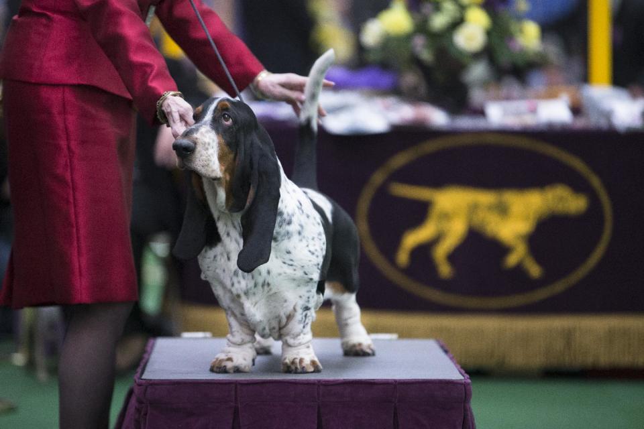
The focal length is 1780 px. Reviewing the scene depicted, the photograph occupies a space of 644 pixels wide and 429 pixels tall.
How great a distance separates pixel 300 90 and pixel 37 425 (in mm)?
1826

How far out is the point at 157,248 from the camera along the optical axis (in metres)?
8.12

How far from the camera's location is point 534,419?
5.39m

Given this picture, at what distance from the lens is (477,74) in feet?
24.1

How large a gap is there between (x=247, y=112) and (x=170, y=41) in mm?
5836

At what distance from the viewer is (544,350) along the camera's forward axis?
643 centimetres

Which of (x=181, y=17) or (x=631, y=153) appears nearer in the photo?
(x=181, y=17)

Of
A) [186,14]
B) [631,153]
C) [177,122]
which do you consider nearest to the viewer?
[177,122]

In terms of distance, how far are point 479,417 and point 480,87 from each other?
2399 mm

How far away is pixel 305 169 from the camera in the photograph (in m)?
4.18

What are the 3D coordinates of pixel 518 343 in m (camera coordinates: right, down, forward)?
(0.71, 0.47, 6.42)

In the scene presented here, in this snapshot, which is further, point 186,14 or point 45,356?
point 45,356

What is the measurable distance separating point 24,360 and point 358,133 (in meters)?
1.71

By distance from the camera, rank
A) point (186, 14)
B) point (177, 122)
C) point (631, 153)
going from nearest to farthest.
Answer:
point (177, 122)
point (186, 14)
point (631, 153)

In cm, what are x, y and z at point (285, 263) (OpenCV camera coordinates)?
(-7, 10, 349)

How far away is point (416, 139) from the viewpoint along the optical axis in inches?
255

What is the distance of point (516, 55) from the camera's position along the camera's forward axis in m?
7.24

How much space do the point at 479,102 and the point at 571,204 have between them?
0.96 meters

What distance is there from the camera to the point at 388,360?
4012mm

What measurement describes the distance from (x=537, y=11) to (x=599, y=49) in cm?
61

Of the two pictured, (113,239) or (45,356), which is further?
(45,356)

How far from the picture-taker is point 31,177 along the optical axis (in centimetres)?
346

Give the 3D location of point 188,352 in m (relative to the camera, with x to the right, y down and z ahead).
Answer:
(-0.31, 0.32, 4.18)
